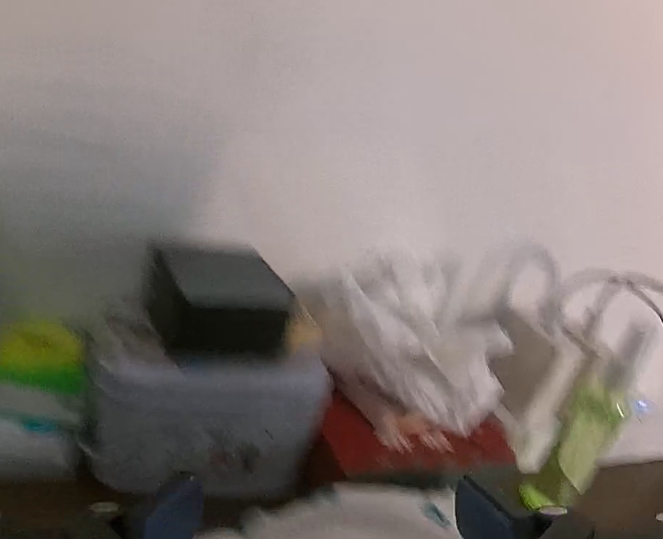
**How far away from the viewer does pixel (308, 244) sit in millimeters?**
Maybe 279 mm.

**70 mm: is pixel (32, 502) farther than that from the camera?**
Yes

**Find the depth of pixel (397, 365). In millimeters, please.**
Approximately 223 mm.

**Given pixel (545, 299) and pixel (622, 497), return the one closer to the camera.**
It looks like pixel (622, 497) is nearer.

